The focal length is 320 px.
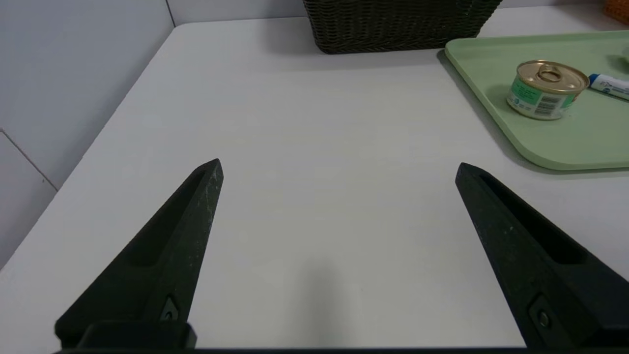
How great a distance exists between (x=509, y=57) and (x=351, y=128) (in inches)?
10.52

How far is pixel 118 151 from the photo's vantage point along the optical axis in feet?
1.069

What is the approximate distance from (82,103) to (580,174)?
49.8cm

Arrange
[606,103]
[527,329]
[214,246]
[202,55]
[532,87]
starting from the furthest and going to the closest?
[202,55]
[606,103]
[532,87]
[214,246]
[527,329]

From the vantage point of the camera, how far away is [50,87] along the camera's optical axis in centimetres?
30.3

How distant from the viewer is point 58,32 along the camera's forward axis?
1.028 ft

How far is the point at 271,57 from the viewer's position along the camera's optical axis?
465mm

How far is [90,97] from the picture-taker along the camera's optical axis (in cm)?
35.7

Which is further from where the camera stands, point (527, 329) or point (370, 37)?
point (370, 37)

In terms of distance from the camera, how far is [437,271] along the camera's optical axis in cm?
21.7

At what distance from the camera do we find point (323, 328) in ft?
0.637

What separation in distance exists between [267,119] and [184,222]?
11.00 inches

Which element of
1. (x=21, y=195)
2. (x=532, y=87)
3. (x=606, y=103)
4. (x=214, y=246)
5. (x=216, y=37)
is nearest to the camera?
(x=214, y=246)

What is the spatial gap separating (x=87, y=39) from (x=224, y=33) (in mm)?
228

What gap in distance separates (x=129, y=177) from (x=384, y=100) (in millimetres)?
282

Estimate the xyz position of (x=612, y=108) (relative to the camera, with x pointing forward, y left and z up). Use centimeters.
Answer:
(33.5, -31.8, 7.5)

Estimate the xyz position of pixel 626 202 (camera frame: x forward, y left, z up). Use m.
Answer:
(0.250, -0.248, -0.019)

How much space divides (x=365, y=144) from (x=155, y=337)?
277 mm

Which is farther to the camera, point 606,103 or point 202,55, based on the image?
point 202,55

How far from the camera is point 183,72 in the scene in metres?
0.445

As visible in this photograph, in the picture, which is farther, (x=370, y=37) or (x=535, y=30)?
(x=535, y=30)

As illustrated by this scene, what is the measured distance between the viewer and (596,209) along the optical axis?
24.6cm

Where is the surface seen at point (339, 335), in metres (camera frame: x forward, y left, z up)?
(0.190, -0.016, -0.094)
